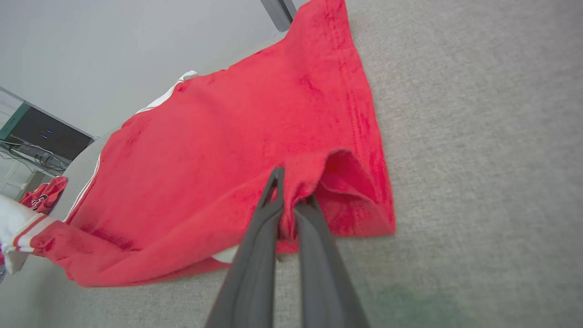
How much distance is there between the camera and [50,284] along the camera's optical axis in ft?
0.849

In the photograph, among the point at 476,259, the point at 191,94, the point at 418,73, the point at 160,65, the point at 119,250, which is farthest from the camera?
the point at 160,65

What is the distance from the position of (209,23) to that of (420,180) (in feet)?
2.067

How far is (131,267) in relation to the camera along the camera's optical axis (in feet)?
0.507

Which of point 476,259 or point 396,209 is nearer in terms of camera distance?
point 476,259

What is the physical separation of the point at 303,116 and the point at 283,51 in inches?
4.46

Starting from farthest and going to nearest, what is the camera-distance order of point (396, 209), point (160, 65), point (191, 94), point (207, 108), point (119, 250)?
point (160, 65) > point (191, 94) > point (207, 108) > point (119, 250) > point (396, 209)

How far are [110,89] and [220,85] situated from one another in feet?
2.395

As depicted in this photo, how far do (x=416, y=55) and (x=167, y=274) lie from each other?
0.796 ft

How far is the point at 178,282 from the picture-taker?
0.159 metres

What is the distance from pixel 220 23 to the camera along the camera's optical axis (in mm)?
555

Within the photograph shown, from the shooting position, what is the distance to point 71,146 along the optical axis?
1.712 m

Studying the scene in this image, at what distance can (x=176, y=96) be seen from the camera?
1.093 ft

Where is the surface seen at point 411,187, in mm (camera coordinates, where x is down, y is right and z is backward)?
(14, 65, -117)

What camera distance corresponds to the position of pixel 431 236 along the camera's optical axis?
0.339 feet

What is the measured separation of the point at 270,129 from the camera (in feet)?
0.602

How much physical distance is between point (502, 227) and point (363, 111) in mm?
94

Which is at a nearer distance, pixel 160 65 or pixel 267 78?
pixel 267 78

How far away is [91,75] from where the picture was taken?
0.691m

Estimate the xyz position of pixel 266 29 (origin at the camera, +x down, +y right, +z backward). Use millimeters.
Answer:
(-340, -60, -568)

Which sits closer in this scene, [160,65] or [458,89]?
[458,89]

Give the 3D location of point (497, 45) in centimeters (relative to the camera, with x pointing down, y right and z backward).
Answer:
(-7.4, 13.2, -13.4)

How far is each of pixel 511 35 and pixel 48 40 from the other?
0.984 meters
